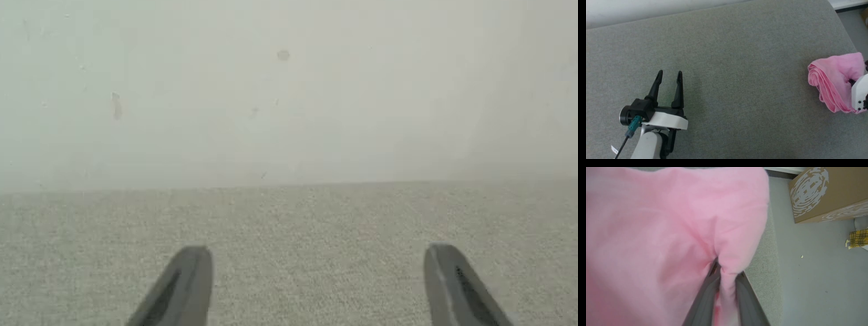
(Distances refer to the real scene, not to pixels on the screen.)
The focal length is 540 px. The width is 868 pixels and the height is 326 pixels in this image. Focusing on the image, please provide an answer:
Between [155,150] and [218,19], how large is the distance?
114mm

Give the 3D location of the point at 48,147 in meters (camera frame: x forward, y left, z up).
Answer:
(0.424, 0.177, 0.011)

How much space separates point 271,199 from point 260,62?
0.500ft

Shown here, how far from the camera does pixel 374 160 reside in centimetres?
51.0

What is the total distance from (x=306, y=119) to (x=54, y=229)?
0.253 meters

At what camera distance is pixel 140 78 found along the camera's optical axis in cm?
41.8

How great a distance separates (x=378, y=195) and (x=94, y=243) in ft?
0.549

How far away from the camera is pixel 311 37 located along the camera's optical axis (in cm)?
43.8

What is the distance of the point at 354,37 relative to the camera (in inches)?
17.62

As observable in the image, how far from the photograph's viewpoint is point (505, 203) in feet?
1.143

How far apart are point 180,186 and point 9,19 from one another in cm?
17.0

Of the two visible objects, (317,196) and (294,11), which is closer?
(317,196)

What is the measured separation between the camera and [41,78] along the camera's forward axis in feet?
1.309

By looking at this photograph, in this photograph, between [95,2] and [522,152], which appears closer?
[95,2]

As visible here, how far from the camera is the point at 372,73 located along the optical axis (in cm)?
46.7

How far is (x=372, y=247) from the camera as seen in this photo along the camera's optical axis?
0.275 m

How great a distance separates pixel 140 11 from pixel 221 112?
0.311 feet

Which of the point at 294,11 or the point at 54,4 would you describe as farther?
the point at 294,11

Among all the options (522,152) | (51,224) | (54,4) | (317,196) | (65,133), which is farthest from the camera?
(522,152)

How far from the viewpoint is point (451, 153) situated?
1.747ft

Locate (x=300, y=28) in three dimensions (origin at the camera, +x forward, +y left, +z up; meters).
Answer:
(0.431, -0.010, 0.103)

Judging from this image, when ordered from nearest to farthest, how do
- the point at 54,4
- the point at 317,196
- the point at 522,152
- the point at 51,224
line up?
the point at 51,224
the point at 317,196
the point at 54,4
the point at 522,152

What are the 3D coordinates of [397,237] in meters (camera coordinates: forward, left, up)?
(0.287, -0.059, -0.040)
